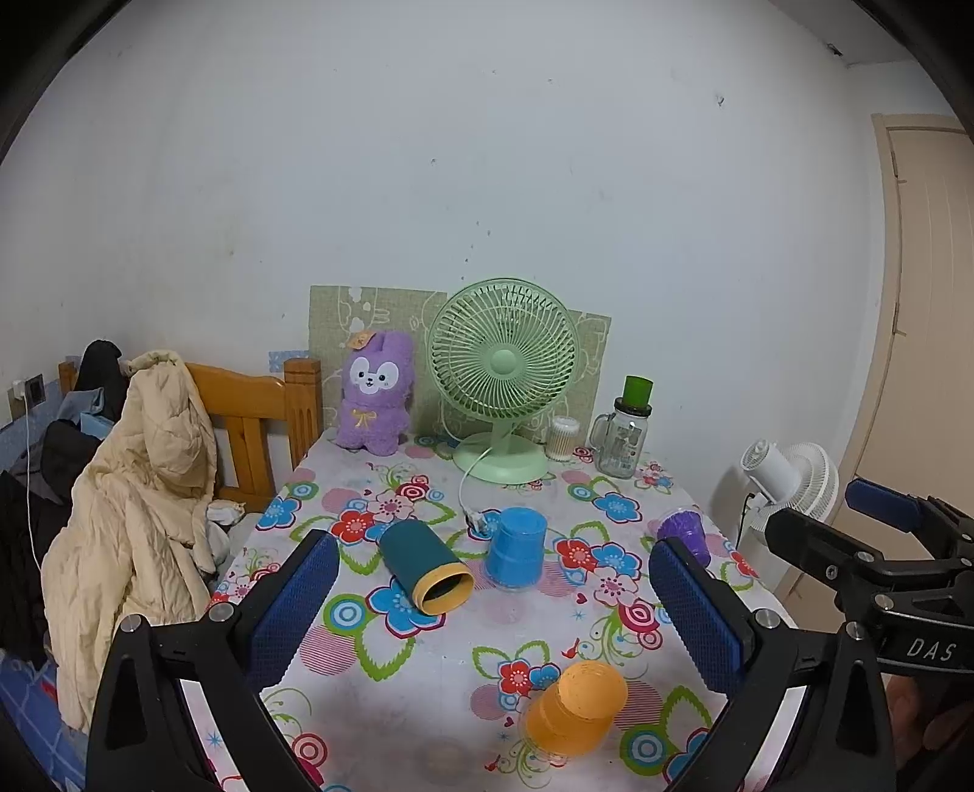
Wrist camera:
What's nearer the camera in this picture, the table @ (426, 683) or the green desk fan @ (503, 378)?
the table
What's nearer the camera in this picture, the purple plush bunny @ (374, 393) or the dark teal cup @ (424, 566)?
the dark teal cup
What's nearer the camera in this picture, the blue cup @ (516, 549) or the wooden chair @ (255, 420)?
the blue cup
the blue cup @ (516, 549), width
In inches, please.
2 inches
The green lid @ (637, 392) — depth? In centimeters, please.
64 centimeters
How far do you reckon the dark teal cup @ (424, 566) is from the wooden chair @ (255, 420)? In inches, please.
22 inches
